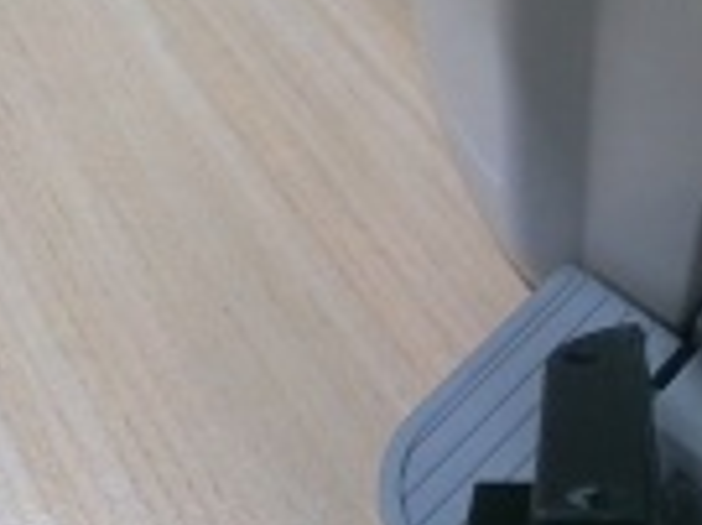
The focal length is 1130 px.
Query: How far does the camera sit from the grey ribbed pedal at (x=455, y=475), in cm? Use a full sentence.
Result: From where the picture was taken, the grey ribbed pedal at (x=455, y=475) is about 9.9 cm away.
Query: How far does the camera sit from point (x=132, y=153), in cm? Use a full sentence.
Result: From where the picture was taken, point (x=132, y=153) is about 15.5 cm away.
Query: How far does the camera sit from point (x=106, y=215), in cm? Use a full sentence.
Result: From where the picture was taken, point (x=106, y=215) is about 15.0 cm away.
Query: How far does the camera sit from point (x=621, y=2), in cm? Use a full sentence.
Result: From where the picture was taken, point (x=621, y=2) is about 8.3 cm away.
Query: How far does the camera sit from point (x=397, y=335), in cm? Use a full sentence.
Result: From where the picture was taken, point (x=397, y=335) is about 13.5 cm away.
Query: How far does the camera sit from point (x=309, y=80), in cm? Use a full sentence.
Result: From where the picture was taken, point (x=309, y=80) is about 15.9 cm away.
